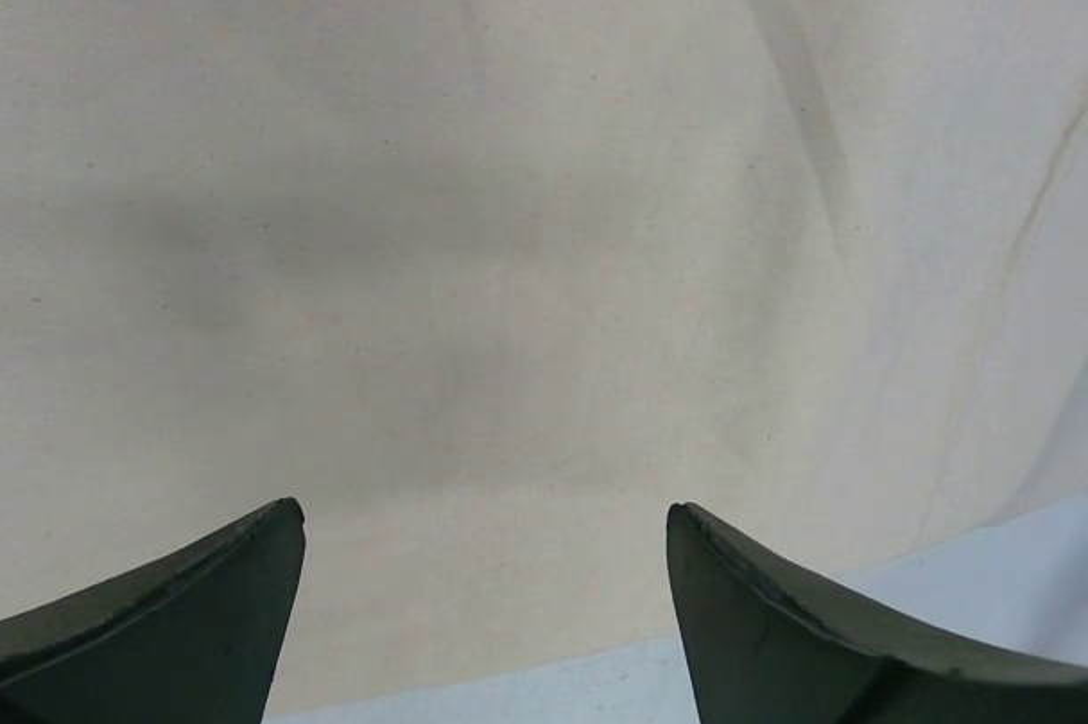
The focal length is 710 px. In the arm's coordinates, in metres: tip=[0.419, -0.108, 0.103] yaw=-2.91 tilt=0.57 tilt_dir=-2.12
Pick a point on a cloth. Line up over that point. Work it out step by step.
Cloth: pixel (492, 278)
Going straight down, the gripper lands at: (385, 369)
Error right in the picture ~ 0.036 m
Error up in the picture ~ 0.024 m
Picture right, in the arm's axes = (cos(yaw), sin(yaw)) = (cos(-2.91), sin(-2.91)) = (-0.973, -0.230)
Picture up, in the arm's axes = (-sin(yaw), cos(yaw)) = (0.230, -0.973)
Move = error right * picture right + error up * picture up = 0.036 * (-0.973, -0.230) + 0.024 * (0.230, -0.973) = (-0.030, -0.032) m
Goal = tip + move = (0.419, -0.108) + (-0.030, -0.032) = (0.389, -0.140) m
Distance to move = sqrt((-0.030)**2 + (-0.032)**2) = 0.044 m
Lined up before the move (within 0.02 m)? 0.044 >= 0.02, so no
